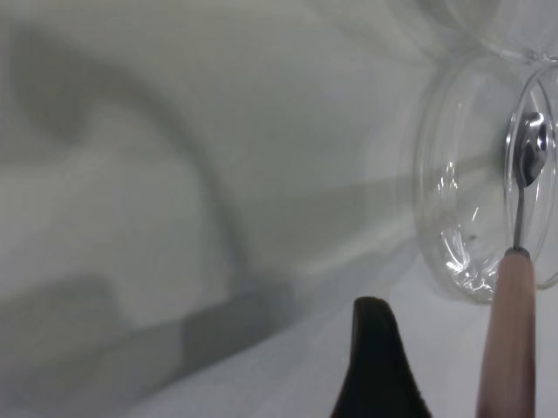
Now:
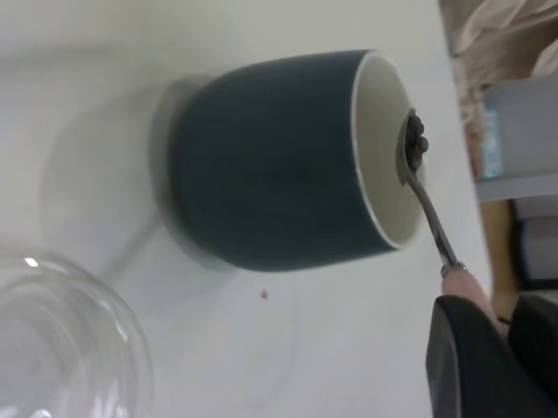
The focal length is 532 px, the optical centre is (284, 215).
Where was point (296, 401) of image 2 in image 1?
out of view
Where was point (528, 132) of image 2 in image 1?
out of view
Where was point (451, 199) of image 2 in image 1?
out of view
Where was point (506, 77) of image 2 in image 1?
out of view
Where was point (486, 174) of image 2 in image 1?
out of view
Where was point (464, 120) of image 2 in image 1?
out of view
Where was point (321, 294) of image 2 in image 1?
out of view
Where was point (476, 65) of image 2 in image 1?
out of view
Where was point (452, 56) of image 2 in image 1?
out of view
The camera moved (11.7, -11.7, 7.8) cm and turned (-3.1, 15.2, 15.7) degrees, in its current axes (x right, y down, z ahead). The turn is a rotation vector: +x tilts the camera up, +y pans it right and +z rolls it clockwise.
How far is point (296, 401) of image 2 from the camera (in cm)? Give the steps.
Same point in image 1: out of view, so can't triangulate
Depth by eye ≈ 30.1 cm
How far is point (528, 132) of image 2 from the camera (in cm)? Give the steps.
Same point in image 1: out of view, so can't triangulate
Depth by eye ≈ 142.4 cm
